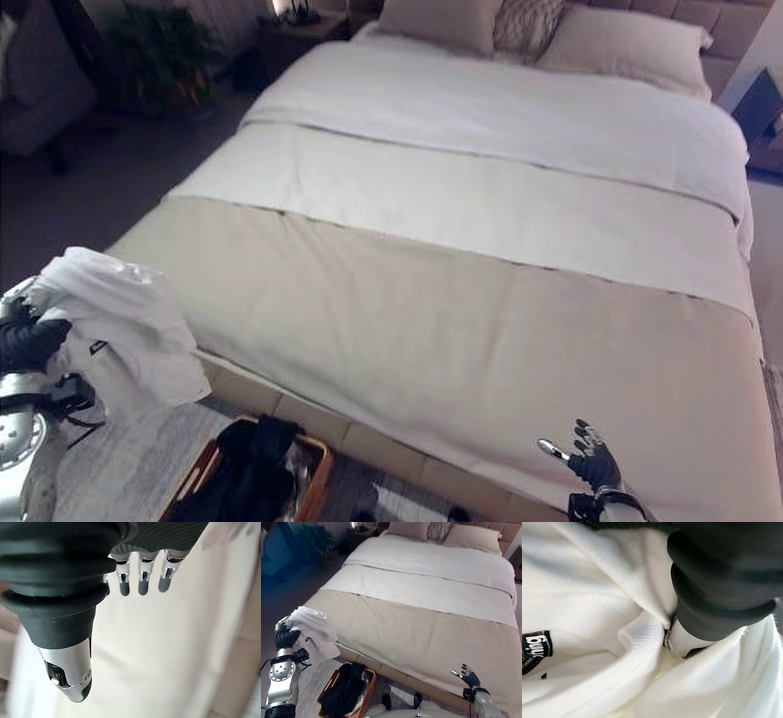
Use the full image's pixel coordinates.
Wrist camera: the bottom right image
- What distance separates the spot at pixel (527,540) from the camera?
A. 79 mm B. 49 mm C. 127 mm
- A.
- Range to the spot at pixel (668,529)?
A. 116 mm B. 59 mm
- B.
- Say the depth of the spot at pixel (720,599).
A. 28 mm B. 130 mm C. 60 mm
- C.
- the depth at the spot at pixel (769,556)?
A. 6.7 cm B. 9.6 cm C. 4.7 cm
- C.
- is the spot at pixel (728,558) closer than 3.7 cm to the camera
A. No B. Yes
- A.
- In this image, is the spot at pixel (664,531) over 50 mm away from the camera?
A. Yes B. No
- A.
